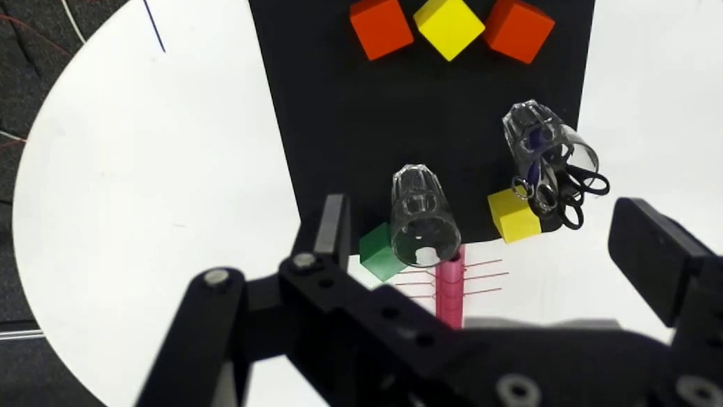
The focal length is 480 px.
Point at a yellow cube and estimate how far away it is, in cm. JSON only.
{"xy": [449, 25], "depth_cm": 47.8}
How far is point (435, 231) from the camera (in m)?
0.522
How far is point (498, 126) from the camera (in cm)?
60.1
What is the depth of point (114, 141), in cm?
57.8
